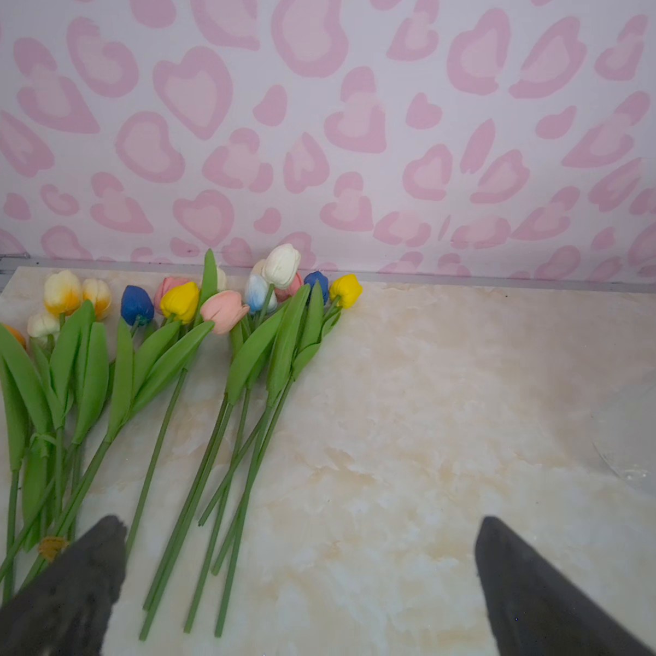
**Would a 20 centimetres advance of the TCP along its approach vector fall short of the stems near column 241, row 512? Reply YES or NO.**
NO.

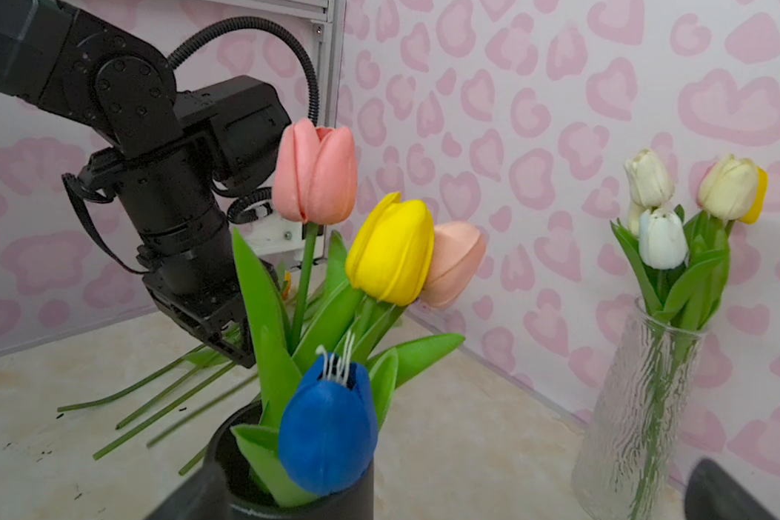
**Would a 10 centimetres advance of the TCP along its approach vector fall short of the blue tulip? Reply YES or NO.**
NO.

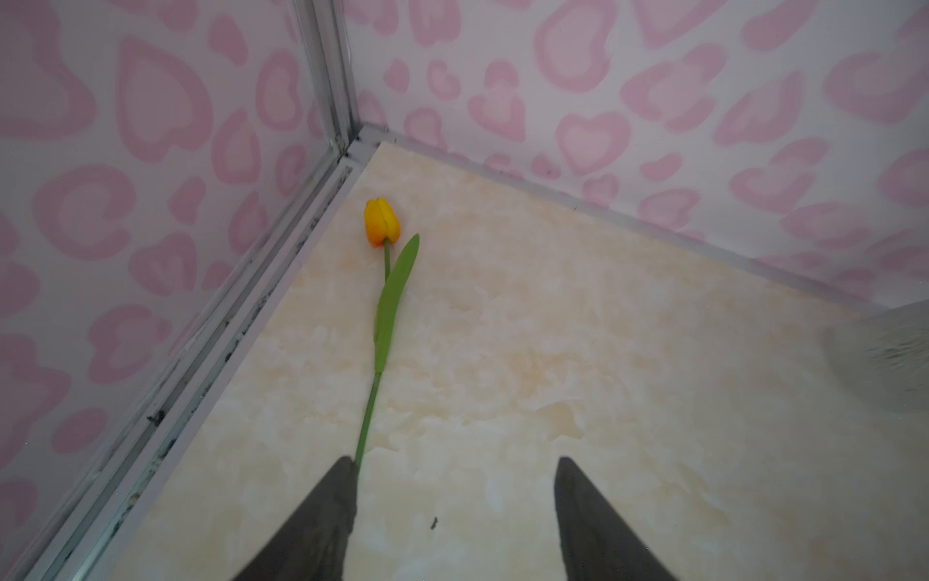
**Would a 20 centimetres advance of the TCP along its approach vector fall short of the wall rail near column 322, row 165? Reply YES or NO.**
YES.

